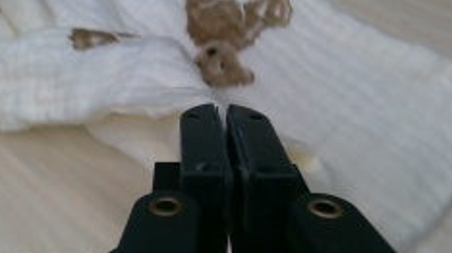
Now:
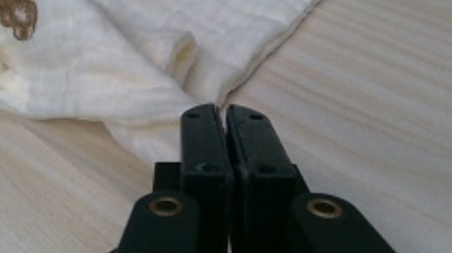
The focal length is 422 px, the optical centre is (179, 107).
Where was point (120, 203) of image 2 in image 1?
out of view
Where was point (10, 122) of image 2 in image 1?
out of view
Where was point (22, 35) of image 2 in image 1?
hidden
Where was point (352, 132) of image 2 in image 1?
out of view
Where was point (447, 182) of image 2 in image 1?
out of view
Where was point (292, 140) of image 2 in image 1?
out of view
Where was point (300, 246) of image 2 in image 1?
on the gripper
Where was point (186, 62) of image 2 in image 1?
out of view
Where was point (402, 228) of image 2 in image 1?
out of view
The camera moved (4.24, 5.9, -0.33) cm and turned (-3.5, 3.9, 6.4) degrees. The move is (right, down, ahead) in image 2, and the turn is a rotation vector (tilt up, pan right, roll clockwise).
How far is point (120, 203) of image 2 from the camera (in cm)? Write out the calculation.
Same point in image 1: out of view, so can't triangulate
Depth ~ 14.1 cm
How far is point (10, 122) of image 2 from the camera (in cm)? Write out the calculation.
Same point in image 1: out of view, so can't triangulate
Depth ~ 16.2 cm
